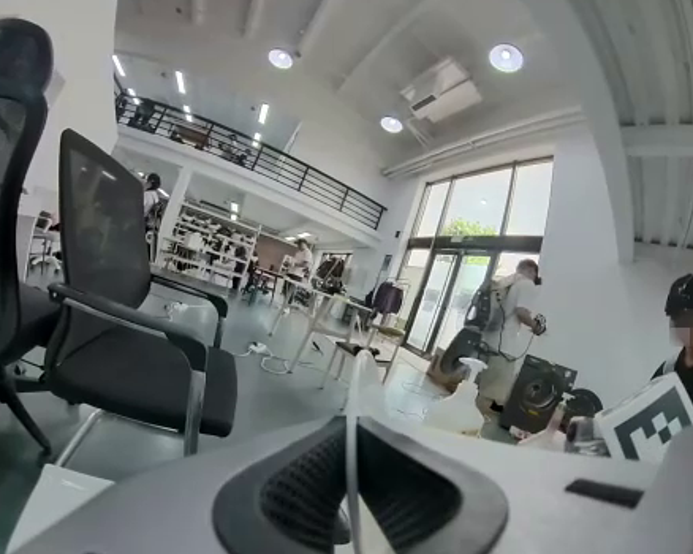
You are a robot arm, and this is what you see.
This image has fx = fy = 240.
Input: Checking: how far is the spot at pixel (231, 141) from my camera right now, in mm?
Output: About 5024 mm
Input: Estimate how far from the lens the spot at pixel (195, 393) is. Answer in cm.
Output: About 41.2 cm
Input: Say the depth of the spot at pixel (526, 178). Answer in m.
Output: About 3.843 m
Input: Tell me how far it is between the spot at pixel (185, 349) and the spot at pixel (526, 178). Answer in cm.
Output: About 550.4 cm
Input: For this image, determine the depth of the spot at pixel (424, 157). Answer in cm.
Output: About 533.0 cm
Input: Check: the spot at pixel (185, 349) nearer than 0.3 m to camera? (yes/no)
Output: No
